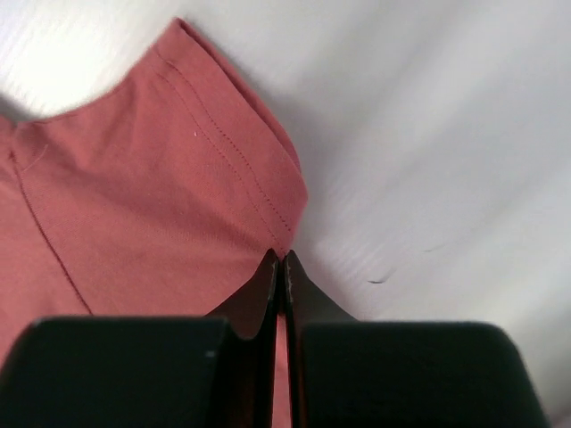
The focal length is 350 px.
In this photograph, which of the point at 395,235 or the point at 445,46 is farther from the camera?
the point at 395,235

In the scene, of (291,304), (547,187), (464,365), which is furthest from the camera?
(547,187)

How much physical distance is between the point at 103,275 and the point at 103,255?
1.1 cm

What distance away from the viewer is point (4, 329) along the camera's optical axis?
0.171 m

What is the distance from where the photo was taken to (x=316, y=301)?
0.292 feet

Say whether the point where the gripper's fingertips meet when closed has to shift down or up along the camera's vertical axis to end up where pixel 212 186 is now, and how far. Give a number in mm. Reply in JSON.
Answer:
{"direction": "up", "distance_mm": 29}

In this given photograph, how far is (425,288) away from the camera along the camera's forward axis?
0.184 m

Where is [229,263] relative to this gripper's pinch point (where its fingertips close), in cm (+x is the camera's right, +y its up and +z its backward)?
(-2.3, -0.5, -0.8)

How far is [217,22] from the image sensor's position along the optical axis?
0.136 m

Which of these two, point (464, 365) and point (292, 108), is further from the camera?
point (292, 108)

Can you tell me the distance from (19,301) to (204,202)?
0.105m

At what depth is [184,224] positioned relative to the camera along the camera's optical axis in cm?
15.3

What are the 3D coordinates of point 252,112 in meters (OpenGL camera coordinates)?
(-0.014, 0.041, -0.141)

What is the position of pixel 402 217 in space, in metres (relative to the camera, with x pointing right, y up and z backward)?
(0.056, -0.002, -0.169)

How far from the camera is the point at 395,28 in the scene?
0.453 feet

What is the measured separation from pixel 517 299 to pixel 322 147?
13.7 centimetres

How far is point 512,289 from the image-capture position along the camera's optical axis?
186 millimetres

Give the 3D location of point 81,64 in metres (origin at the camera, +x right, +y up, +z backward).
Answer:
(-0.084, 0.061, -0.141)

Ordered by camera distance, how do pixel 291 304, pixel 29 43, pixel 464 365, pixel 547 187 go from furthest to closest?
pixel 547 187 → pixel 29 43 → pixel 291 304 → pixel 464 365

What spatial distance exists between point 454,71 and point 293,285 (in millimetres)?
114

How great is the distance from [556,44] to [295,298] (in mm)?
151

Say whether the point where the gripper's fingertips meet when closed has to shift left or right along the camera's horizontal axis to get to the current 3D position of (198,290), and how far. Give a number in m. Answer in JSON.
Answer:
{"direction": "left", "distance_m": 0.039}

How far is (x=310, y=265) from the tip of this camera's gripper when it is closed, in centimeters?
3.3

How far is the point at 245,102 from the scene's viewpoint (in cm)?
13.9

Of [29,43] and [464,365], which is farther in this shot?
[29,43]

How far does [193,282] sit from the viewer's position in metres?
0.163

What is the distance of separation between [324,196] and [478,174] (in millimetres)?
73
